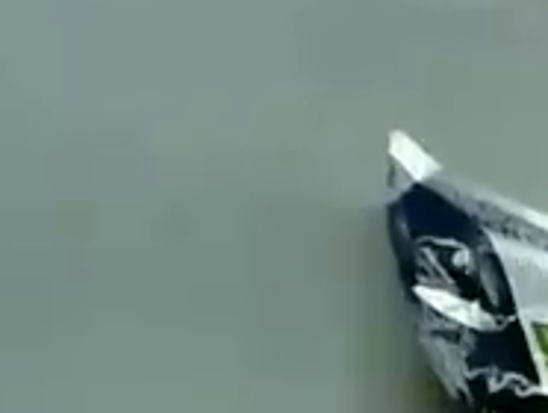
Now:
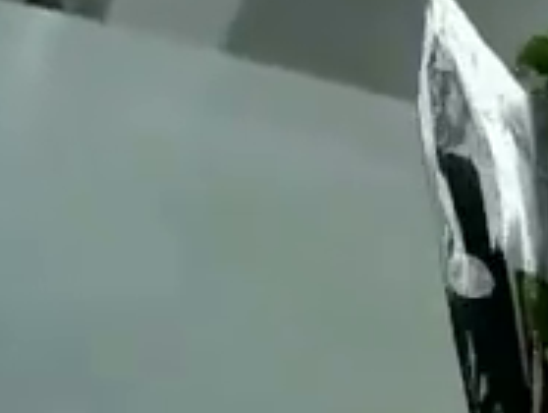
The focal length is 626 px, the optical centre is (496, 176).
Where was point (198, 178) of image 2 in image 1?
[399, 18]
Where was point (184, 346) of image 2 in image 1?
hidden
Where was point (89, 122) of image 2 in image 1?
out of view
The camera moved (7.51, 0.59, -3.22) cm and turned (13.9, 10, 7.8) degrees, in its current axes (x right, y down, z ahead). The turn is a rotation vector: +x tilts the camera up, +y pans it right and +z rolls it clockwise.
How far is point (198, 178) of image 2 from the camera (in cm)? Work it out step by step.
Same point in image 1: (399, 18)
Lens distortion: too large to triangulate
Depth by eye ≈ 39.9 cm
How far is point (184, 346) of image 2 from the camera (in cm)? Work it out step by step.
Same point in image 1: hidden, so can't triangulate
Depth by eye ≈ 21.3 cm
